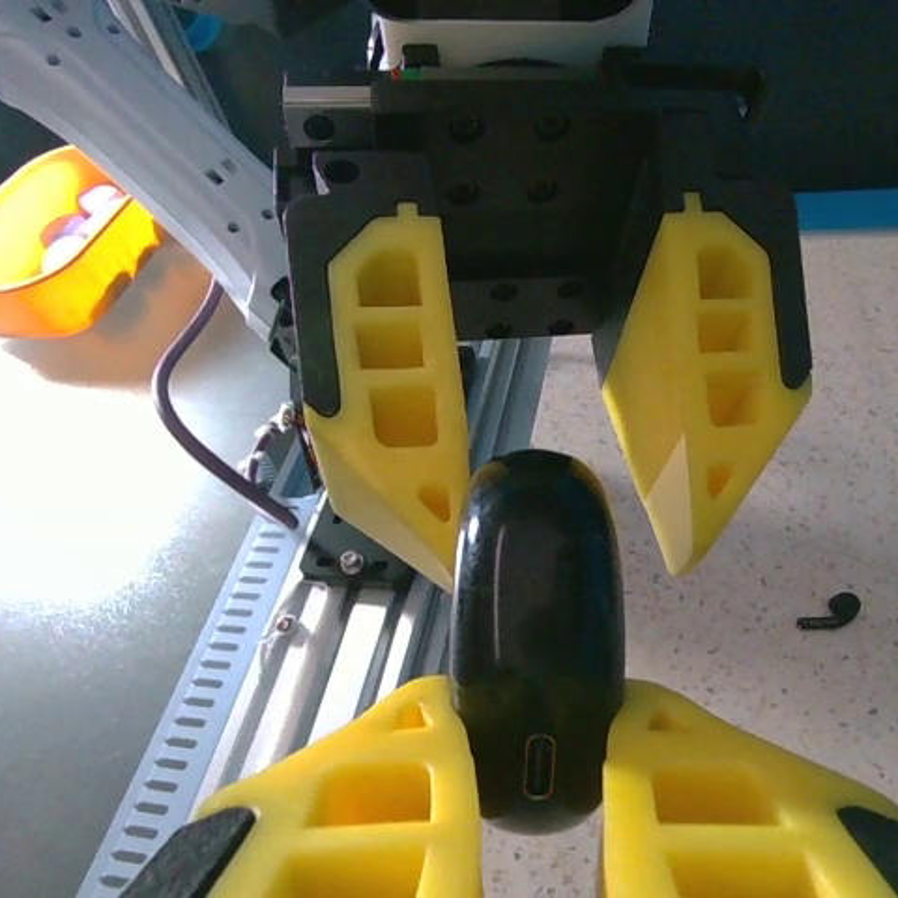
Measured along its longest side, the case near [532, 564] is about 4 centimetres.
